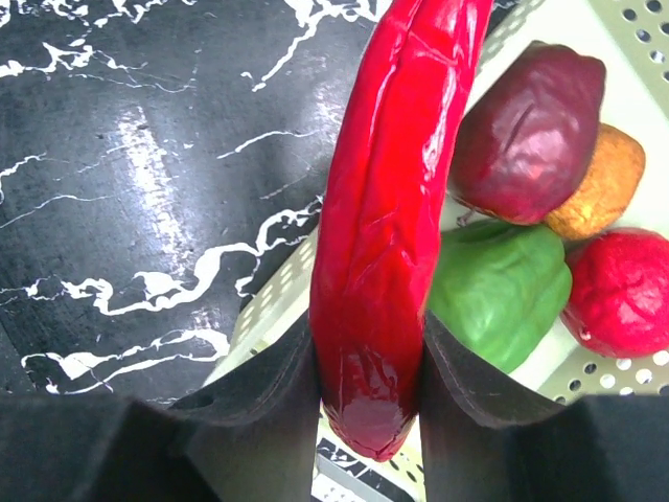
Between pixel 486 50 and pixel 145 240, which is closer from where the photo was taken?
pixel 486 50

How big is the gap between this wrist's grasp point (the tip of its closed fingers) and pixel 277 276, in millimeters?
104

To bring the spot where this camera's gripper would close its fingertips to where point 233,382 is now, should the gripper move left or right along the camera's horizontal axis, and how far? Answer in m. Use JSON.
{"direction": "left", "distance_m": 0.023}

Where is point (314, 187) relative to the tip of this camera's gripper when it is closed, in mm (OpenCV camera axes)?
(-16, -54, 102)

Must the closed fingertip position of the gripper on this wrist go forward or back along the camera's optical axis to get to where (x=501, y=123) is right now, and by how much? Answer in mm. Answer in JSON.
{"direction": "forward", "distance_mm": 34}

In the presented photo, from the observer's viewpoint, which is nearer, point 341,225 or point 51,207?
point 341,225

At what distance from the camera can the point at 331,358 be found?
9.8 centimetres

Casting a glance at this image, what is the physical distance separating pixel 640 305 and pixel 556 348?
3.38 inches

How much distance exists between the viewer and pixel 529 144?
18.3 centimetres

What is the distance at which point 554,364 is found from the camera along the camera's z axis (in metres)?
0.298

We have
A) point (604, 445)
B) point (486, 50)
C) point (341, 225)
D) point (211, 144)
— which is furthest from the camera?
point (211, 144)

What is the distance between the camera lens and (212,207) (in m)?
0.247

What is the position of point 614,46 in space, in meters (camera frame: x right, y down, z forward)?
(0.163, -0.120, 0.250)

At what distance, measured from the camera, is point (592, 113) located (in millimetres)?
187

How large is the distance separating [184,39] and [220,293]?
130 millimetres

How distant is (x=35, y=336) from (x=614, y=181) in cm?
31.6

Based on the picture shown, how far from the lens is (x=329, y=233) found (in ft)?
0.286

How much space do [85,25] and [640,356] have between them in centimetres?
33.0

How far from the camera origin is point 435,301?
0.211 meters

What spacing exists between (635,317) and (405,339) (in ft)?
0.630

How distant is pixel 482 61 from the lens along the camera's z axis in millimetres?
208

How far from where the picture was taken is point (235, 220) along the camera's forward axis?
0.250 metres

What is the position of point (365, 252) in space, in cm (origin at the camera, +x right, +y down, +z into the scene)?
(0.6, 0.0, 8.6)

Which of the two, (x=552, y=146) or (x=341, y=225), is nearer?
(x=341, y=225)

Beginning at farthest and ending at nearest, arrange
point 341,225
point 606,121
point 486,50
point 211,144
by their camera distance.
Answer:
point 606,121
point 211,144
point 486,50
point 341,225

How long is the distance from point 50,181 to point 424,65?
220 millimetres

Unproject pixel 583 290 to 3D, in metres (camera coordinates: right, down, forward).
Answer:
(0.137, 0.022, 0.237)
